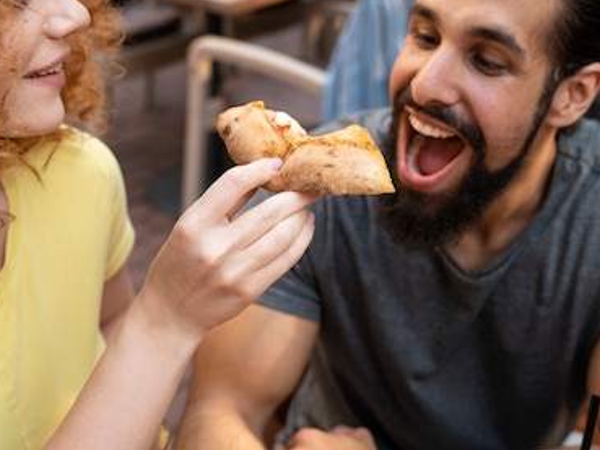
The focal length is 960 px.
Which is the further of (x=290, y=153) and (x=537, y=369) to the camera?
(x=537, y=369)

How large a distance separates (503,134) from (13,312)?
92cm

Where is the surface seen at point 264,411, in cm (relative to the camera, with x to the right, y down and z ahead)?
(-7, 36, 185)

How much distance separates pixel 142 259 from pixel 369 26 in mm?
1637

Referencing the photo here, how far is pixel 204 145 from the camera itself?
412cm

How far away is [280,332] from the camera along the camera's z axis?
182cm

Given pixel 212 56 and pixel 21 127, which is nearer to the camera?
pixel 21 127

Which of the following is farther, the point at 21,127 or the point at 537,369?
the point at 537,369

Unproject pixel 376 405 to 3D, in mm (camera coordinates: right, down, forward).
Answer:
(152, 361, 1940)

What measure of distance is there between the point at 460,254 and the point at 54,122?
83 centimetres

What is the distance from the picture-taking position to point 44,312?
5.20ft

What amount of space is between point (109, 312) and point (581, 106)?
3.29 feet

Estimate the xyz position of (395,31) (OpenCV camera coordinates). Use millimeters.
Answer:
(353, -713, 3529)

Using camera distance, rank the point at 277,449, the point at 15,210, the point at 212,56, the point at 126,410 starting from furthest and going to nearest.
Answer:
1. the point at 212,56
2. the point at 277,449
3. the point at 15,210
4. the point at 126,410

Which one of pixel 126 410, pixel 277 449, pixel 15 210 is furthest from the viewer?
pixel 277 449

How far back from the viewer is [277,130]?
1.39m

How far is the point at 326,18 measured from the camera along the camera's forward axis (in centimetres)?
525

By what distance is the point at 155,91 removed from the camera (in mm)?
6621

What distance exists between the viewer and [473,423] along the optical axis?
6.21ft

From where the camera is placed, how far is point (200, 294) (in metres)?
1.24

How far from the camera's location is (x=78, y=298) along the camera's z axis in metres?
1.65

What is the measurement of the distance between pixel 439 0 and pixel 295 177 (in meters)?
0.63

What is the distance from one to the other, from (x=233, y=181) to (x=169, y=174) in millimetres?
4200
